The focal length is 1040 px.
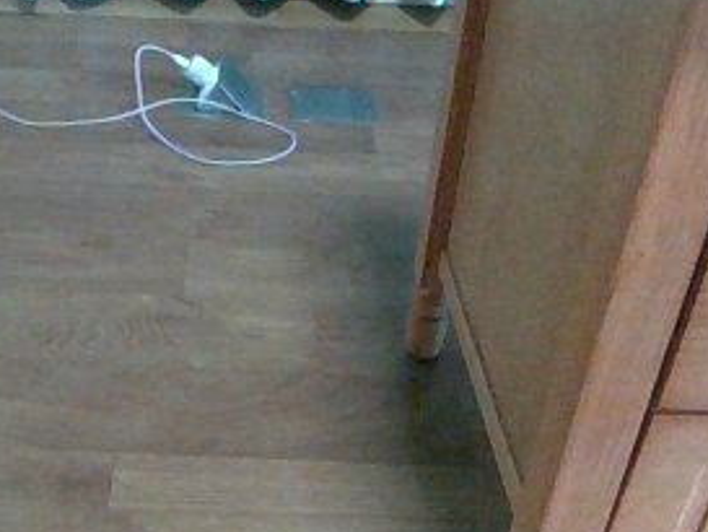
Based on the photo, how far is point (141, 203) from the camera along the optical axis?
45.29 inches

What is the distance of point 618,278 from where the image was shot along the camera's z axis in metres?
0.487

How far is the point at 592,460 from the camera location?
55.0 centimetres

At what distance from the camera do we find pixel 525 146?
0.652 metres

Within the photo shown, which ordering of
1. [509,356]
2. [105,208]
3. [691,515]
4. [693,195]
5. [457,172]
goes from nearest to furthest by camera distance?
[693,195] < [691,515] < [509,356] < [457,172] < [105,208]

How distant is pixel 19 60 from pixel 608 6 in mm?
1115

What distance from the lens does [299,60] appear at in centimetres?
154.3

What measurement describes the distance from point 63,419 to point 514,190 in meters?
0.431

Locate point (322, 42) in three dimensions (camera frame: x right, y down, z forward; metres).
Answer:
(-0.051, -0.345, 1.612)

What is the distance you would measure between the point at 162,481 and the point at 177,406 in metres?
0.091

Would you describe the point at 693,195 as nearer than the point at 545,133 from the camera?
Yes

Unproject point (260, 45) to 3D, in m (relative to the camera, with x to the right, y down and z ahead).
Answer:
(-0.144, -0.335, 1.572)

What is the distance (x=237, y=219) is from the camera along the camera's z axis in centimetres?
115.0

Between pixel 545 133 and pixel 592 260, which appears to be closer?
pixel 592 260

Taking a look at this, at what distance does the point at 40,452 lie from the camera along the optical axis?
823 mm

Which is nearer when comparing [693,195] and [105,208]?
[693,195]

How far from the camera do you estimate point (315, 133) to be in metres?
1.353

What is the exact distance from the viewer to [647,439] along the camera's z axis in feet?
1.788

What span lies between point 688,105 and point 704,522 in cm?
25.7

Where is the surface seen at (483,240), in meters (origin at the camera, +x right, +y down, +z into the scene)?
(0.092, -0.019, 0.767)

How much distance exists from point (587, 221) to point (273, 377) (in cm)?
46.5

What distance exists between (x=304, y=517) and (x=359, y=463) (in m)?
0.081

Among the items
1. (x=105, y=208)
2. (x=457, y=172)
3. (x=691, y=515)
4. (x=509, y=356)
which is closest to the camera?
(x=691, y=515)
